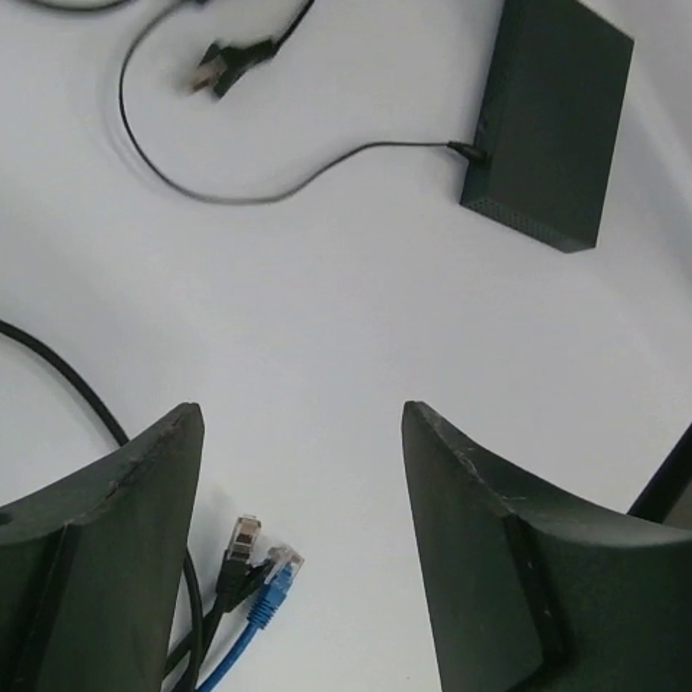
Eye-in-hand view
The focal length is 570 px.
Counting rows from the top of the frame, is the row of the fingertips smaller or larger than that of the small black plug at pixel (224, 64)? The row number is larger for the fingertips.
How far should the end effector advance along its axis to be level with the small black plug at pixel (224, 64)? Close to 23.3 centimeters.
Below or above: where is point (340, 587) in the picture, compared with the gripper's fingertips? Point (340, 587) appears below the gripper's fingertips in the picture.
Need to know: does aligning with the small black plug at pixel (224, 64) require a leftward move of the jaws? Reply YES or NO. YES.
